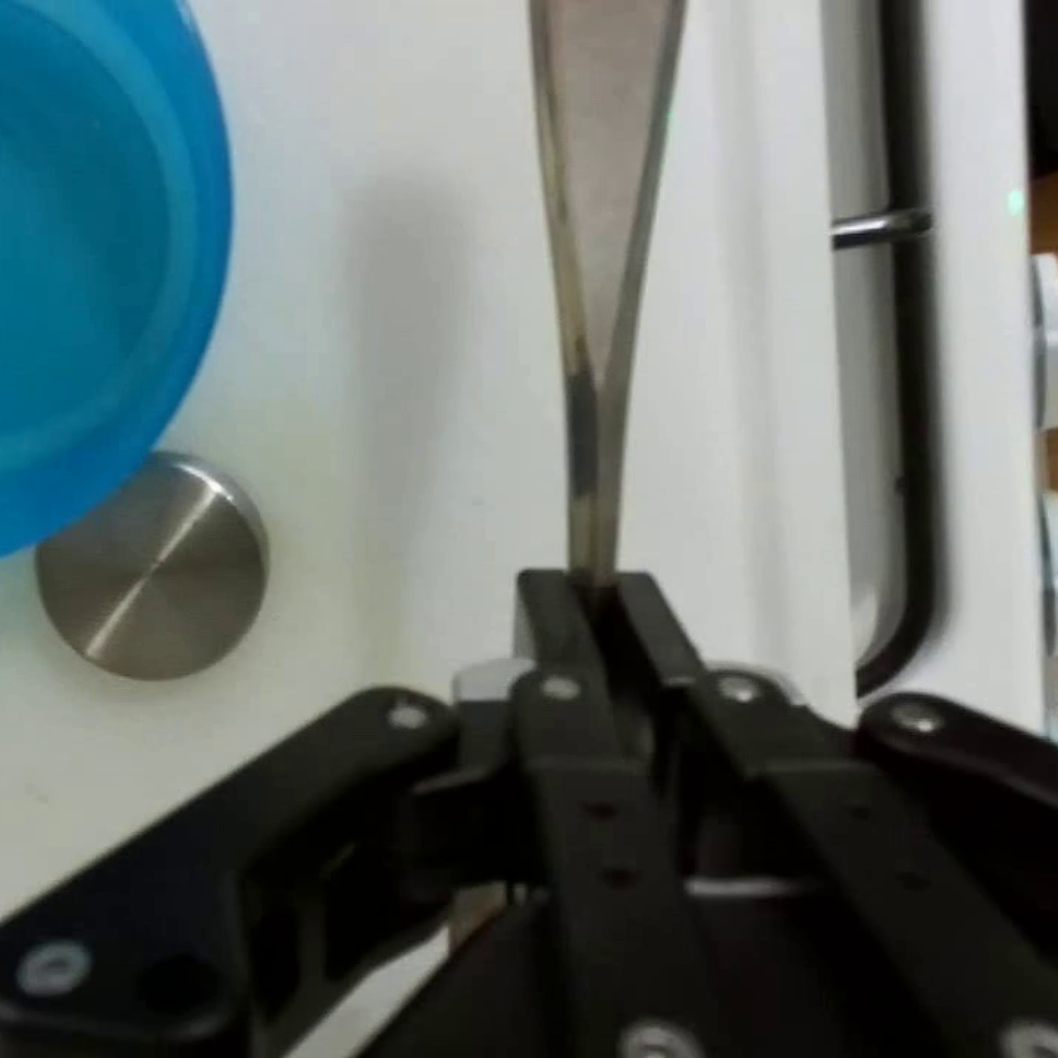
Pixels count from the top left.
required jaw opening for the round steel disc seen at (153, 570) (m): 0.045
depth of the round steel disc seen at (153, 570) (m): 0.210
